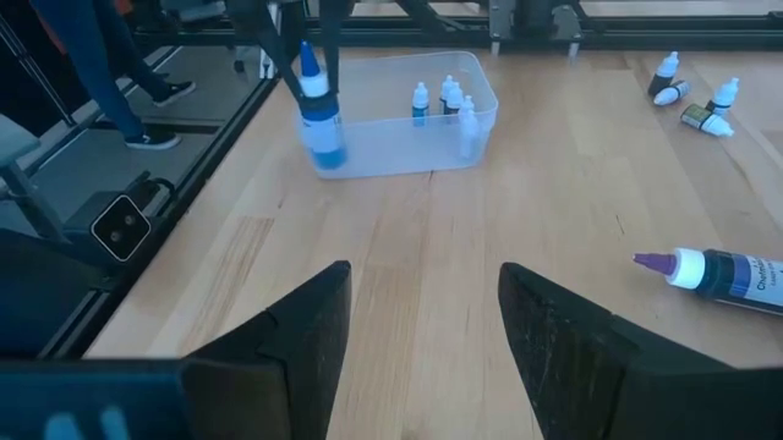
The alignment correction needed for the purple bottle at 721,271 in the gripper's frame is 21.0 centimeters right and 6.9 centimeters down.
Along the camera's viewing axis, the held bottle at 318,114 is 33.6 centimeters out.
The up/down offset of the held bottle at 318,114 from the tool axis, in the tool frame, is 2.0 centimeters up.
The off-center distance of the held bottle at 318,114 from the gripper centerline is 7.2 centimeters left.
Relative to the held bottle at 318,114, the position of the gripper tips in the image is lower.
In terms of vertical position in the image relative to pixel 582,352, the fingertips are further up.
